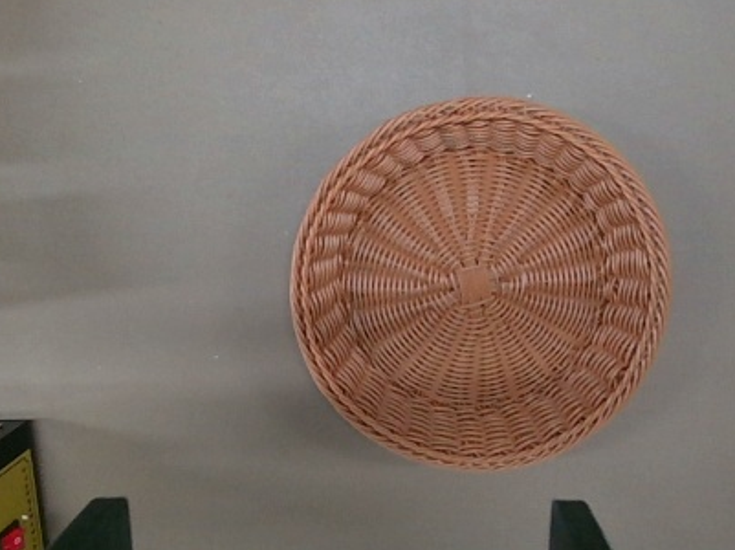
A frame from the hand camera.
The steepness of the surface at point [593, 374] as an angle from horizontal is 46 deg.
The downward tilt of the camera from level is 81 deg.
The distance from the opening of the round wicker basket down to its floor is 4.7 centimeters.
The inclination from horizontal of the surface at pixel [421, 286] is 0 deg.
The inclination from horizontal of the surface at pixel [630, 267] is 57 deg.
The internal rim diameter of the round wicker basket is 27.6 centimeters.
